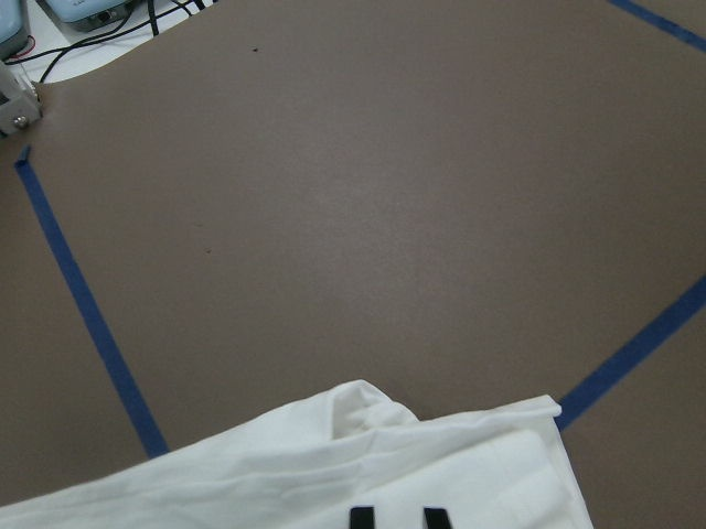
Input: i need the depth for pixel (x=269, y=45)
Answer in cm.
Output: about 38.5 cm
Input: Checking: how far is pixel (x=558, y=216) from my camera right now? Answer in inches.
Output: about 10.8 in
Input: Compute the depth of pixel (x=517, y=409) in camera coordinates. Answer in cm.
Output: about 22.3 cm
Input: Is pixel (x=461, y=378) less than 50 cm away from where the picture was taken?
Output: yes
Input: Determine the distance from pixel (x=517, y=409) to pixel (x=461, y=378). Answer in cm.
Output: about 2.8 cm
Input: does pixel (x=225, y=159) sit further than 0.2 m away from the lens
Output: yes
